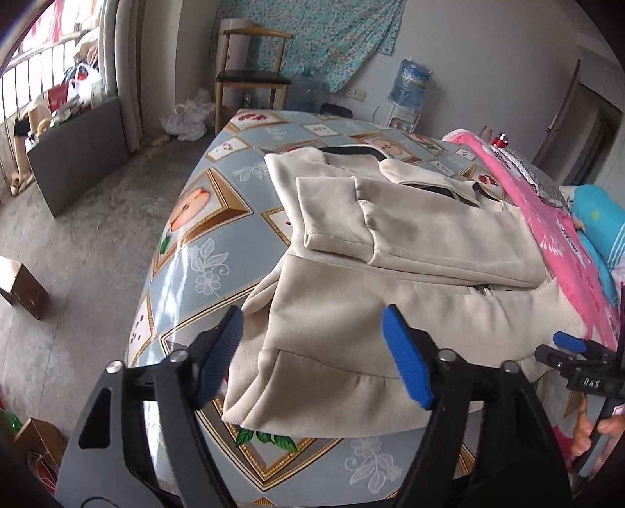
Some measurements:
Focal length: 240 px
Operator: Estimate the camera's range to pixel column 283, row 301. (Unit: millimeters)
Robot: The camera is 165 mm from pixel column 283, row 301.
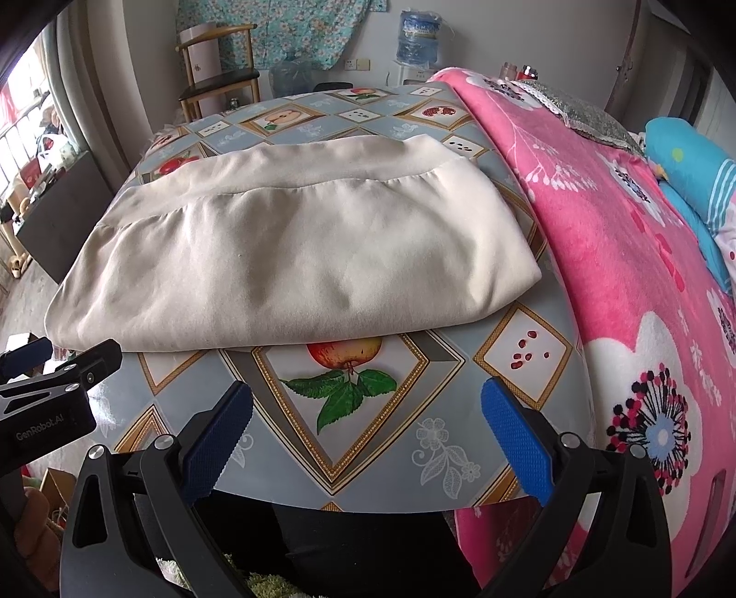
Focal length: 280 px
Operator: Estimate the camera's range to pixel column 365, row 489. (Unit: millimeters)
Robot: The camera is 153 mm from pixel column 365, row 489.
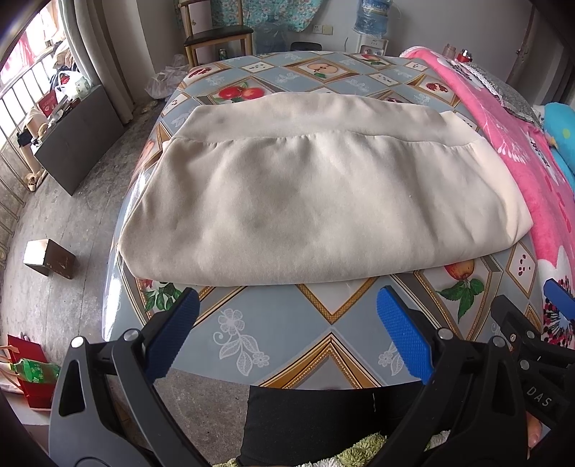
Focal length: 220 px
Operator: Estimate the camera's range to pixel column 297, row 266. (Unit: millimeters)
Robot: The camera is 165 mm from pixel column 297, row 266.
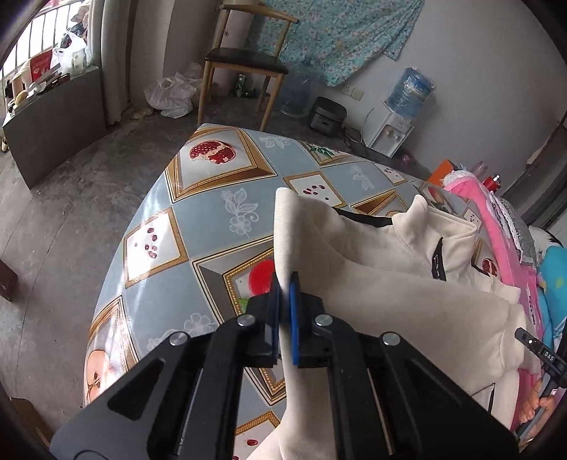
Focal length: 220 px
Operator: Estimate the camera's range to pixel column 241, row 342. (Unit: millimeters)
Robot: The camera is 68 mm from pixel column 241, row 342.
